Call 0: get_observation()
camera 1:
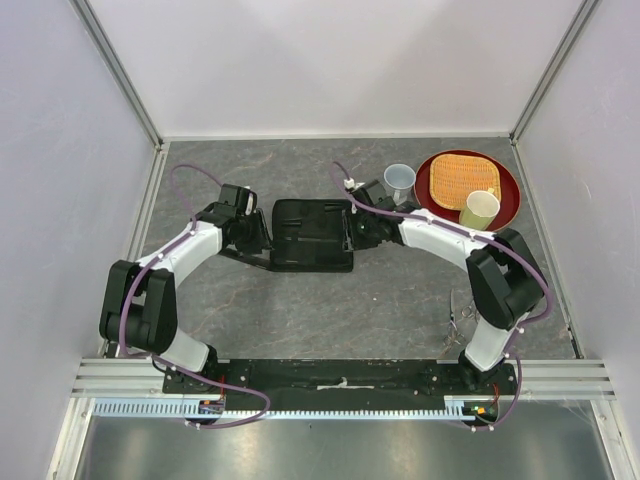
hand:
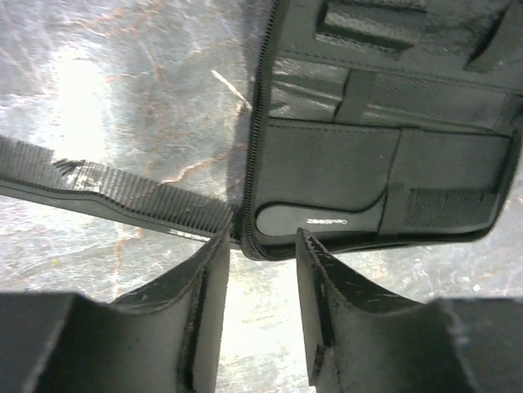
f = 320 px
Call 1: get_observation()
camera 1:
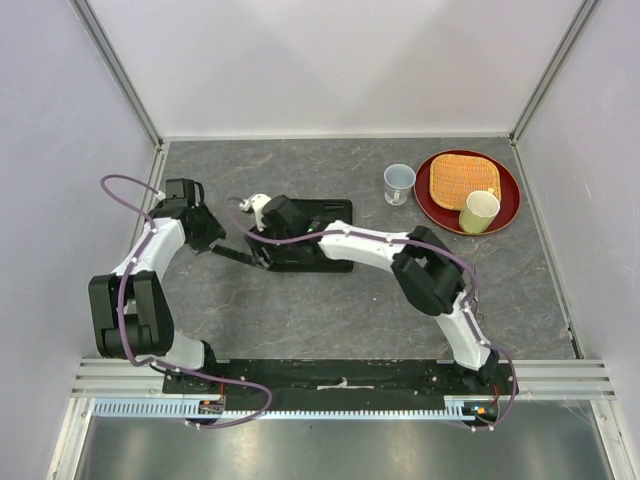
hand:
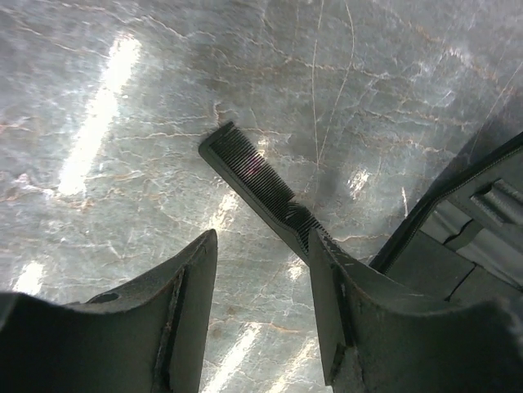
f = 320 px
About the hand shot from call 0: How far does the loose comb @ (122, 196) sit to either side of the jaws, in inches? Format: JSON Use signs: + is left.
{"left_in": 3.0}
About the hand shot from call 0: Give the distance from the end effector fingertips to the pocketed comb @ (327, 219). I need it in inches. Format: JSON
{"answer_in": 3.1}
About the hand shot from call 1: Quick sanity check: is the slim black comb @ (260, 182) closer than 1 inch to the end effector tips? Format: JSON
{"answer": false}
